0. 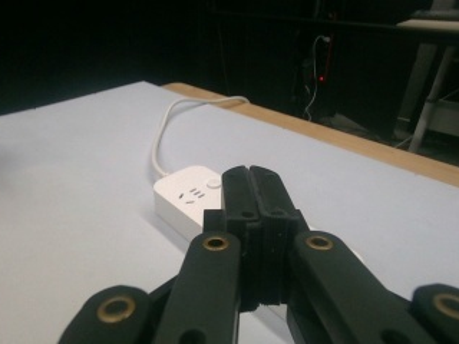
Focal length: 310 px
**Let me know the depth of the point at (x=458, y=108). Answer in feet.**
Around 5.1 ft.

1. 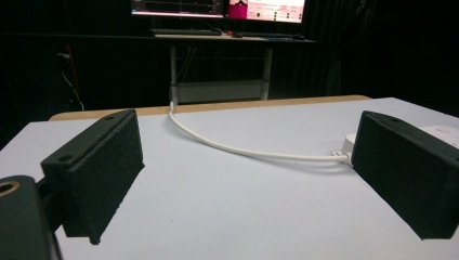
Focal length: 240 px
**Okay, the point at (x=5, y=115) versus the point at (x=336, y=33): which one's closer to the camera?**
Going with the point at (x=5, y=115).

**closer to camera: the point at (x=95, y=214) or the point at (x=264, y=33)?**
The point at (x=95, y=214) is closer to the camera.

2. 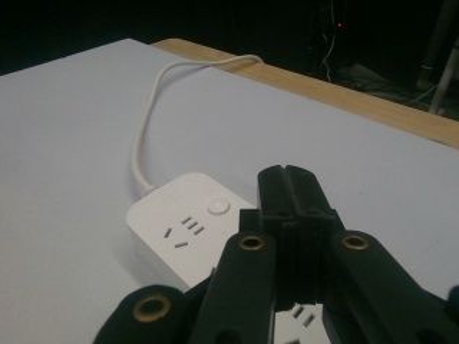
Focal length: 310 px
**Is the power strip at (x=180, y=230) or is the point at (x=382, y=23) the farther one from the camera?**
The point at (x=382, y=23) is further away.

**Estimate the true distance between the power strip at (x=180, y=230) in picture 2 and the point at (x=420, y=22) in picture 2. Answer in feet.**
It comes to 6.3 ft.

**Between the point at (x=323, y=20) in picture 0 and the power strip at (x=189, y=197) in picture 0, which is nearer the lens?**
The power strip at (x=189, y=197) in picture 0 is closer to the camera.

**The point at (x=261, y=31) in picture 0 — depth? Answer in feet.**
It's 5.3 ft away.

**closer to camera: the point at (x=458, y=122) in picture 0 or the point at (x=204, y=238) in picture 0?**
The point at (x=204, y=238) in picture 0 is closer.

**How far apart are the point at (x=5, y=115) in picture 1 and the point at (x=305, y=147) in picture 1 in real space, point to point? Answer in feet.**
My estimate is 4.7 ft.

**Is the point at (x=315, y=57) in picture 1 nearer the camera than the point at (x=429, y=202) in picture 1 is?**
nope

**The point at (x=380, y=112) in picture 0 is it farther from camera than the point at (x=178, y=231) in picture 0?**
yep

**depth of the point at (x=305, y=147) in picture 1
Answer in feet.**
Somewhere near 1.1 ft.

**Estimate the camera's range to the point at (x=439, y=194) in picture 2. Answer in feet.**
The point at (x=439, y=194) in picture 2 sits about 0.8 ft away.

